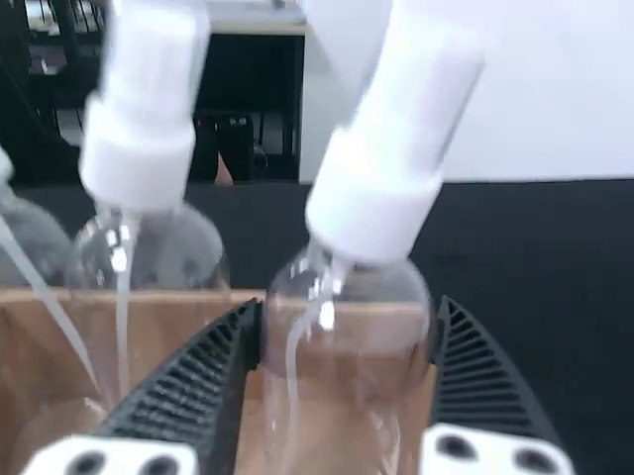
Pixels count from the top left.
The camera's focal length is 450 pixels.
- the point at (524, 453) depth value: 7.4 centimeters
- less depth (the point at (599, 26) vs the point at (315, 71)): The point at (599, 26)
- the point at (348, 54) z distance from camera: 161.0 centimeters
